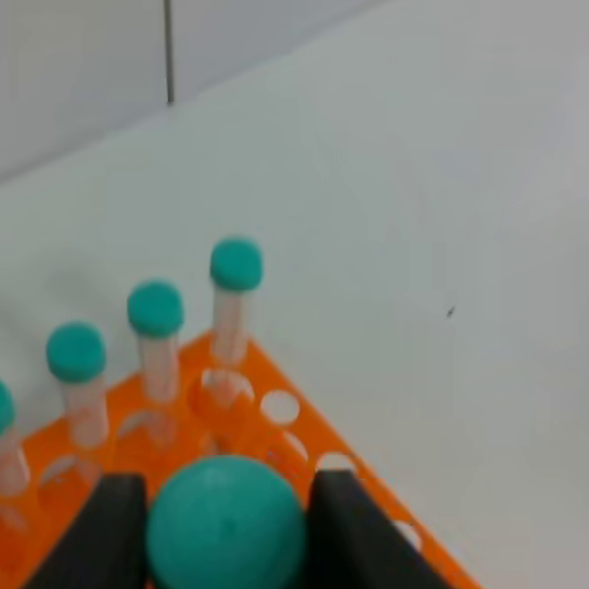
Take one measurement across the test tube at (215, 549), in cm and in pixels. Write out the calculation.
True size ≈ 2.0 cm
Opposite edges: (146, 549), (305, 549)
Size in the image = 305 − 146 = 159 px
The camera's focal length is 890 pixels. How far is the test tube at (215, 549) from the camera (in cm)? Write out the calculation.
Distance from the camera = focal length × true size / size in the image = 890 × 2.0 / 159 = 11.2 cm
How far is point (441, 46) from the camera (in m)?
0.63
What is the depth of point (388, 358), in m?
0.46
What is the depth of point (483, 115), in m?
0.59
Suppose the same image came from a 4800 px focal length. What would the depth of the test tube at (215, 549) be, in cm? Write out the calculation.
Distance from the camera = focal length × true size / size in the image = 4800 × 2.0 / 159 = 60.4 cm
